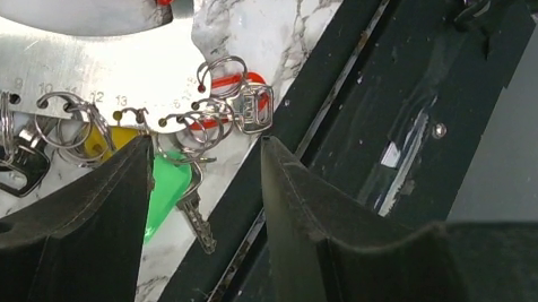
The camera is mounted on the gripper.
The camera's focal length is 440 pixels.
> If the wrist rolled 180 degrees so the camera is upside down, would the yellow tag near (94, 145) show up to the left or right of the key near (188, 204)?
right
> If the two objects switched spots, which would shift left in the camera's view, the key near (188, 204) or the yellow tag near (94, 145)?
the key
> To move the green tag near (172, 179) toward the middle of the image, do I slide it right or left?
right
